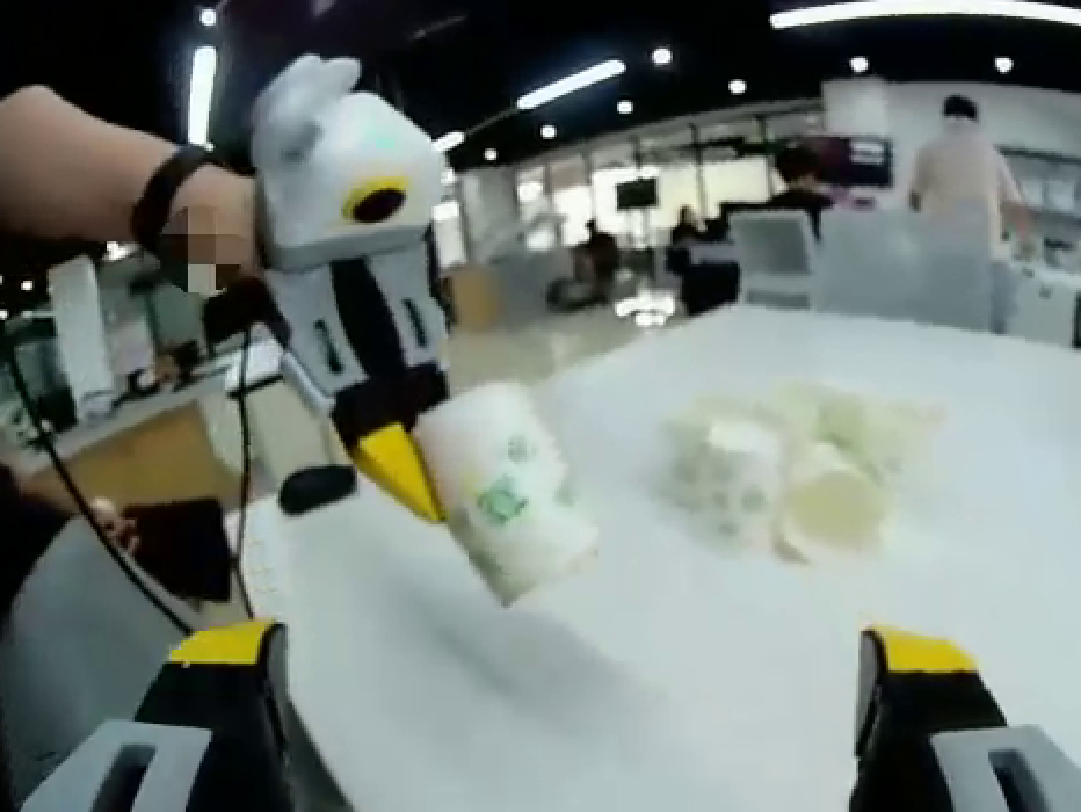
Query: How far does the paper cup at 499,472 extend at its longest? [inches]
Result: 3.3 in
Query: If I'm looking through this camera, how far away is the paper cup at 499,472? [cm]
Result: 19.7 cm
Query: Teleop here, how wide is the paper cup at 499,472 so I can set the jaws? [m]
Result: 0.057 m
